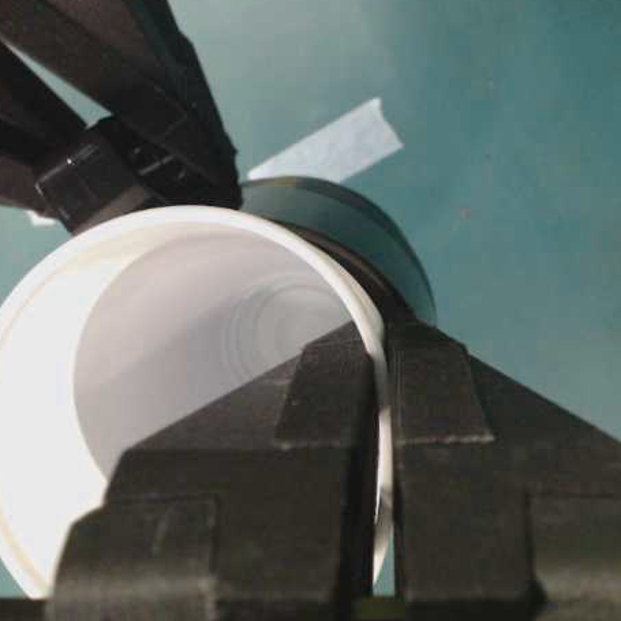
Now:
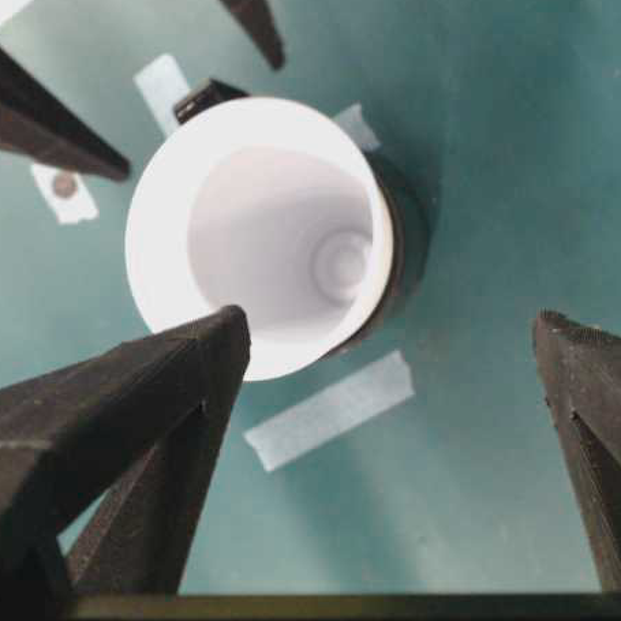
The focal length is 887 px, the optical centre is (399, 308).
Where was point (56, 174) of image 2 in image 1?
hidden
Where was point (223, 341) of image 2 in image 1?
on the gripper
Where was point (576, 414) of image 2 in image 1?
on the gripper
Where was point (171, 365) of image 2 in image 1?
on the gripper
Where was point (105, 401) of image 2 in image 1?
on the gripper
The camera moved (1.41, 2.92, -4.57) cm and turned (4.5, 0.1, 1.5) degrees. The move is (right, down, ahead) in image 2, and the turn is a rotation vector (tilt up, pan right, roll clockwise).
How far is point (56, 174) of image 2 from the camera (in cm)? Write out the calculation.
Match in image 1: hidden, so can't triangulate
Depth ≈ 31.6 cm
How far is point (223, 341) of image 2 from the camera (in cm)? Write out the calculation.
Match in image 1: it moves with the camera, so can't triangulate
Depth ≈ 14.0 cm
